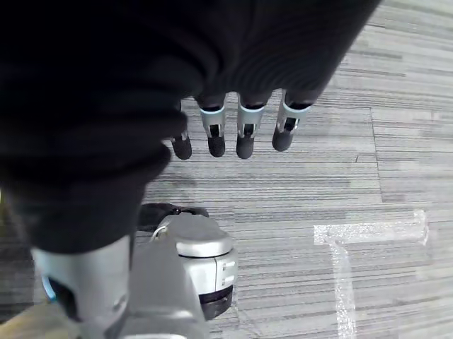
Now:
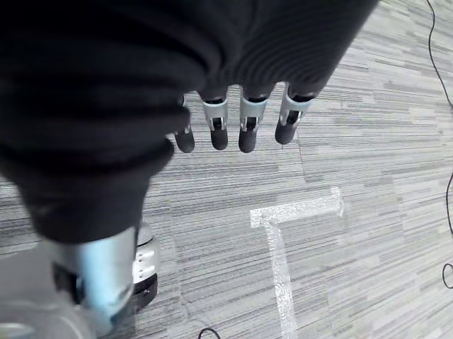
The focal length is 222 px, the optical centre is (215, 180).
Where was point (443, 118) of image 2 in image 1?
out of view
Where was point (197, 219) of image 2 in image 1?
[258, 228]
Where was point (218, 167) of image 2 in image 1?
[283, 178]
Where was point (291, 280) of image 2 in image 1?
[357, 309]
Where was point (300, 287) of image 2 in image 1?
[366, 318]
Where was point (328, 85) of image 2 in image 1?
[414, 93]
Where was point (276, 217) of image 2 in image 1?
[343, 237]
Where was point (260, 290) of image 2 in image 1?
[320, 313]
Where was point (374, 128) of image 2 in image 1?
out of view
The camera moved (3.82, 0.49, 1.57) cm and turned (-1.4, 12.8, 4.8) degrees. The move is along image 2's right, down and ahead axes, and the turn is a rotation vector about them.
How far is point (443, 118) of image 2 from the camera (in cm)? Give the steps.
In image 1: out of view, so can't triangulate
Estimated depth ≈ 96.2 cm
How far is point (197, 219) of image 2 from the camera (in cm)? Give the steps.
In image 1: (258, 228)
Lens distortion: small
Corrected for the turn = (258, 228) rotated by (1.4, -12.8, -4.8) degrees = (211, 220)
Parallax in x = 211 − 197 = 14 px
Pixels from centre = 211 − 215 = -4 px
Depth = (focal length × move right − pixels from centre × move ahead) / parallax = (222 × 3.82 − (-4) × 1.57) / 14 = (848.04 − (-6.28)) / 14 = 854.32 / 14 = 61.0 cm
